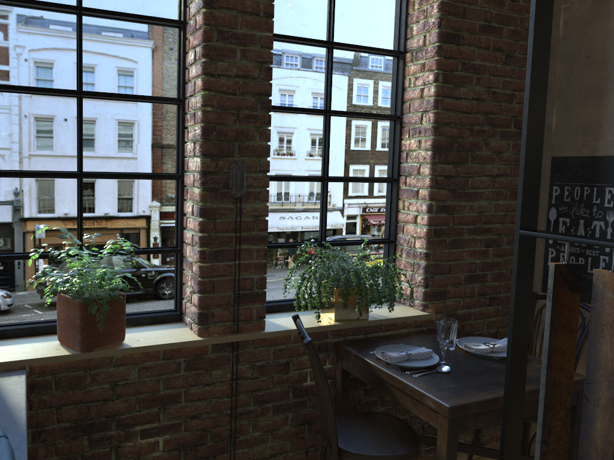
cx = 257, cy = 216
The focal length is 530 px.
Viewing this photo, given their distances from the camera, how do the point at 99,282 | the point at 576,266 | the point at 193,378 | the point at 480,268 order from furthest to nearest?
the point at 480,268
the point at 193,378
the point at 99,282
the point at 576,266

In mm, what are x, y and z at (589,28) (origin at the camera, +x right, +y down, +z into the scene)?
(1717, -972, 2729)

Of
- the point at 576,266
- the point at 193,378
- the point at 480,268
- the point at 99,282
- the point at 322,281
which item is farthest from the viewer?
the point at 480,268

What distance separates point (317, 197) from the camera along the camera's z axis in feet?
9.03

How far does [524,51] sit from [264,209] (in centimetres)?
174

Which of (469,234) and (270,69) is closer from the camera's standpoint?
(270,69)

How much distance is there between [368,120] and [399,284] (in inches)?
35.0

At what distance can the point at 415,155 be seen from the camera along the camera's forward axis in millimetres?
2776

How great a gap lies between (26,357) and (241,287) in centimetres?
89

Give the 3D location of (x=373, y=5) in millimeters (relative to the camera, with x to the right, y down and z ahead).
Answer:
(610, -1113, 2781)

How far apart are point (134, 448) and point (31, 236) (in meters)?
0.98

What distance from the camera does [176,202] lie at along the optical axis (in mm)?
2450

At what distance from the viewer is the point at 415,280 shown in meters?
2.79

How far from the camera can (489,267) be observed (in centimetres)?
289

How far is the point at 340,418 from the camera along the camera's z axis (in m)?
2.33

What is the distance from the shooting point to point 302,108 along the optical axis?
2629 mm

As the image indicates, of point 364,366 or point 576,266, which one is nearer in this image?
point 576,266

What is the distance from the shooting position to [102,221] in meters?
2.32

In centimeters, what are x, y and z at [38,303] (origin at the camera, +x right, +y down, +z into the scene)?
(-93, 37, 225)

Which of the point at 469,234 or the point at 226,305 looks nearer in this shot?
the point at 226,305

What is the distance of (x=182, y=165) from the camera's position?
2.40 m

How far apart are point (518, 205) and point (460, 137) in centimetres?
178

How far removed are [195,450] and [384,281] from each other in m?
1.15
